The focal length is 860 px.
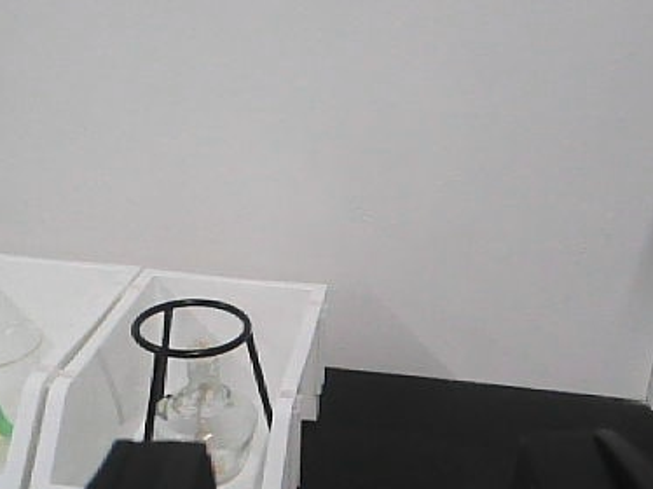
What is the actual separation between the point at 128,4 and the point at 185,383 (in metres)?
0.310

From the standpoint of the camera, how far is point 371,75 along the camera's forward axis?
2.292 ft

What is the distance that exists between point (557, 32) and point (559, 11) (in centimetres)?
1.6

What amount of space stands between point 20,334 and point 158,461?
2.246 feet

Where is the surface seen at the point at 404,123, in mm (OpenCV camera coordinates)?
(64, -98, 709)

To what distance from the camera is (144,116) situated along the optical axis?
74.0 centimetres

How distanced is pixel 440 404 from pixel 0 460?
35.4 cm

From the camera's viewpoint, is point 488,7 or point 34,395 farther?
point 488,7

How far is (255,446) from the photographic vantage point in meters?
0.640

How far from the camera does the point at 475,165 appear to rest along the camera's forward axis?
0.713 metres

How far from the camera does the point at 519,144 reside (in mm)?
702

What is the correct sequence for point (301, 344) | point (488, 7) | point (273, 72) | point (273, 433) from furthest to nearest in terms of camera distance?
point (273, 72) → point (488, 7) → point (301, 344) → point (273, 433)

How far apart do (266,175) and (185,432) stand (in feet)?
0.797

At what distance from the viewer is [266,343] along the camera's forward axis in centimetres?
71.5

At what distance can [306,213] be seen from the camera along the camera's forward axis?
0.751 meters

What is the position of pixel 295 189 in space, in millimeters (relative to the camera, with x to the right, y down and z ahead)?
(-26, -46, 744)

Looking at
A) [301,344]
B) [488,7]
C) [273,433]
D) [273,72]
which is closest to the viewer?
[273,433]

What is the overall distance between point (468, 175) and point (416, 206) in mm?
52

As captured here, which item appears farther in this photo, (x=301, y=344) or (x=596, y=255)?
(x=596, y=255)

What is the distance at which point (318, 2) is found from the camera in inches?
26.91

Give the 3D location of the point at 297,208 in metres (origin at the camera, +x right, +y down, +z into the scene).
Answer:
(-0.025, -0.030, 0.751)

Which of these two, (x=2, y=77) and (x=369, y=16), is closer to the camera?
(x=369, y=16)

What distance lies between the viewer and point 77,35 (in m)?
0.723
